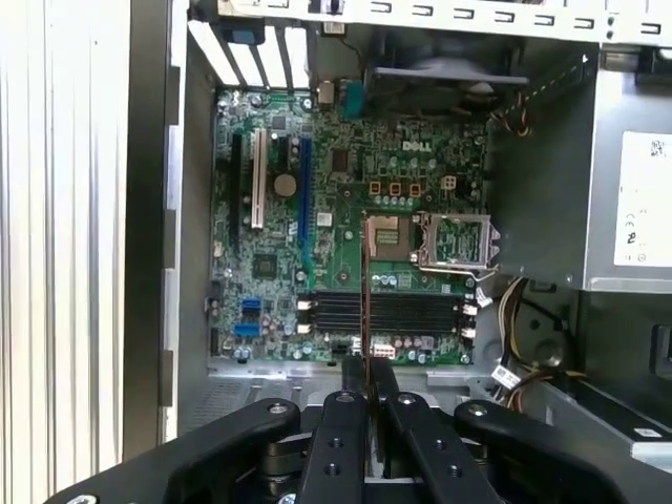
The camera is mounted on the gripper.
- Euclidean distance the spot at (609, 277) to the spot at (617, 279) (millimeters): 5
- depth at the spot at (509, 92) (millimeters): 254
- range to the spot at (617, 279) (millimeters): 247
